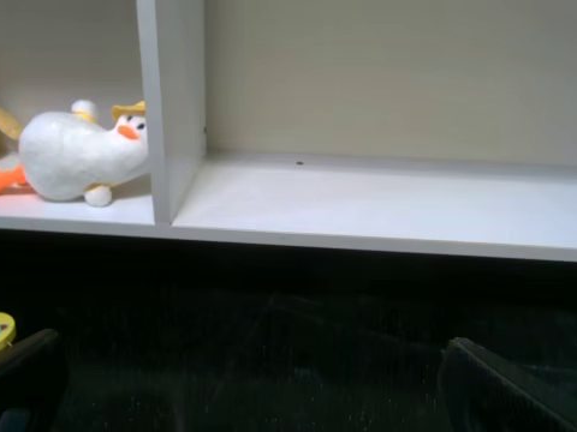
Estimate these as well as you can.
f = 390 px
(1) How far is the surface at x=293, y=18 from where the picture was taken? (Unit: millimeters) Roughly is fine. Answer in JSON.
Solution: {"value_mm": 399}
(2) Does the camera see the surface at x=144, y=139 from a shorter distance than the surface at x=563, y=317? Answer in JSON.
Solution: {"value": true}
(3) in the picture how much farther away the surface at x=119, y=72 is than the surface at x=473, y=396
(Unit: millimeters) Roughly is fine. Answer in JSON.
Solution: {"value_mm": 314}
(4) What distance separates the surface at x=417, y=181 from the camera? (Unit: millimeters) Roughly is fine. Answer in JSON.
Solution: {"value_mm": 410}
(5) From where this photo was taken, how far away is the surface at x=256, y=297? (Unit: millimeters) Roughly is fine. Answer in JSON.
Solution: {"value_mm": 370}
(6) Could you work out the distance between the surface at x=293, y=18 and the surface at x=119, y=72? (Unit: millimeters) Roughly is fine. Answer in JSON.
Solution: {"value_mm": 189}
